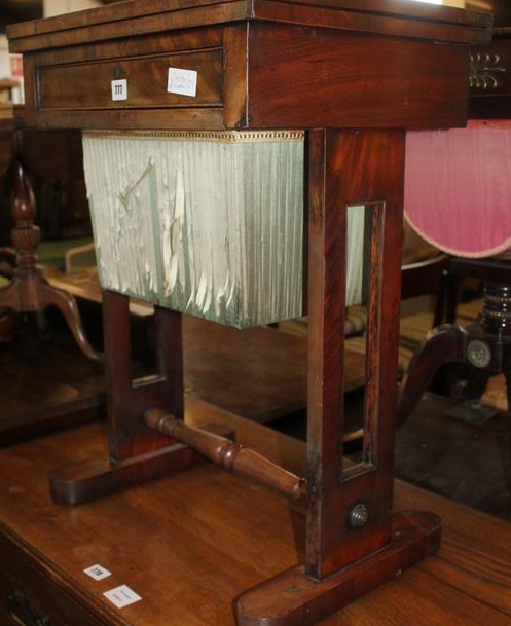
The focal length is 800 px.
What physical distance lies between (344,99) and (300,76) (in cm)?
7

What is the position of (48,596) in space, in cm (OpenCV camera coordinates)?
(-32, 43, 122)

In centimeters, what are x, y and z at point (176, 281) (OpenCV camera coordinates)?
(-11, -5, 114)

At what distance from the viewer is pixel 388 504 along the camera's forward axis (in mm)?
1101

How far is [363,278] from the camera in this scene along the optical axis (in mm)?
1151

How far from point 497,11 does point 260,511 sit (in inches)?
126

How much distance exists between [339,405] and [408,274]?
4.99ft

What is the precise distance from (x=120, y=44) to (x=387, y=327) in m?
0.50

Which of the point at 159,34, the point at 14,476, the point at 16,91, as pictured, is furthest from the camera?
the point at 16,91

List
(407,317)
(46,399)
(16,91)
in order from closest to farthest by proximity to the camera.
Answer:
1. (46,399)
2. (407,317)
3. (16,91)

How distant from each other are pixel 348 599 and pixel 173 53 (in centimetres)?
73

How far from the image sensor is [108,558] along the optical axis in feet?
3.91

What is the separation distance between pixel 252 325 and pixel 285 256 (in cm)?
10

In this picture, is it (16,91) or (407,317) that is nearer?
(407,317)

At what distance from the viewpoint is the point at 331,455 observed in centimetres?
100

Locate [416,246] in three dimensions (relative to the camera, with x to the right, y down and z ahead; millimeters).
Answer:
(819, -339, 4067)

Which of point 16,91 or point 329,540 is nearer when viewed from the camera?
point 329,540

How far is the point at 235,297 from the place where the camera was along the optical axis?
3.40 feet

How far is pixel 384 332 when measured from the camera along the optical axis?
1041 mm

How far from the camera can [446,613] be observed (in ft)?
3.45

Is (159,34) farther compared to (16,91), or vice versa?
(16,91)

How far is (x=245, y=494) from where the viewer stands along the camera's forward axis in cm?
139

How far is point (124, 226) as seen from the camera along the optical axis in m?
1.21
